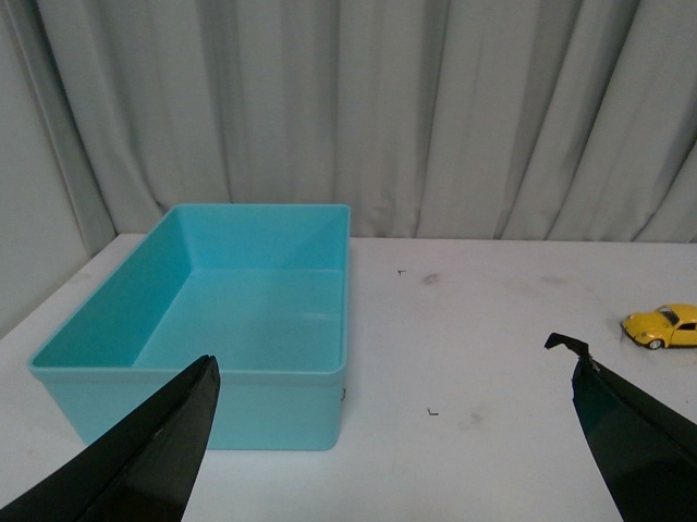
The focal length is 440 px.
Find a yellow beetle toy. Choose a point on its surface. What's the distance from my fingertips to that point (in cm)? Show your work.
Where the fingertips would meet: at (386, 358), depth: about 10.2 cm
Yellow beetle toy: at (661, 324), depth: about 47.3 cm
Forward = object depth - fingertip depth = 47.3 - 10.2 = 37.1 cm
Right of the fingertips: about 33.5 cm
Down from the fingertips: about 4.2 cm
Total distance = sqrt(forward^2 + right^2 + down^2) = sqrt(37.1^2 + 33.5^2 + 4.2^2) = 50.2 cm
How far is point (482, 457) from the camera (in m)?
0.371
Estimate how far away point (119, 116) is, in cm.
58.7
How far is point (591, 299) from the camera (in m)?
0.580
